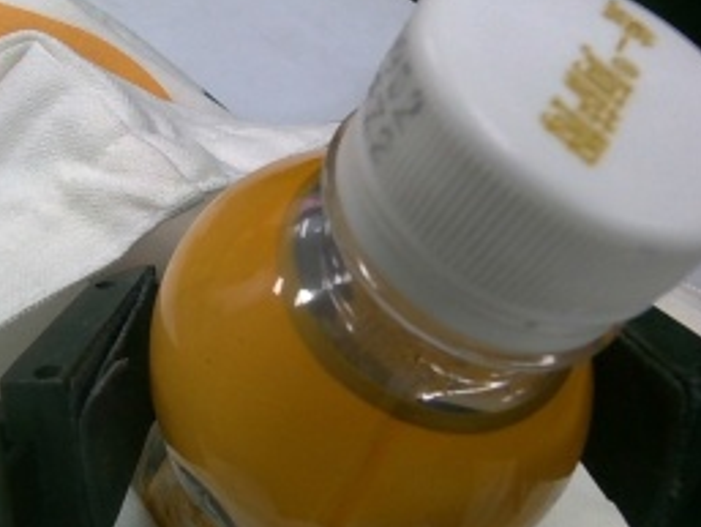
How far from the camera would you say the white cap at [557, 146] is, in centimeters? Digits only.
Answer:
3.8
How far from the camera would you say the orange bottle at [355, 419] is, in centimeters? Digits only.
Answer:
5.2
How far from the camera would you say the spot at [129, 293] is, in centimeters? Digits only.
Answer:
8.4
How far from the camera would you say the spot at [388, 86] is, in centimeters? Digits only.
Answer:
4.0
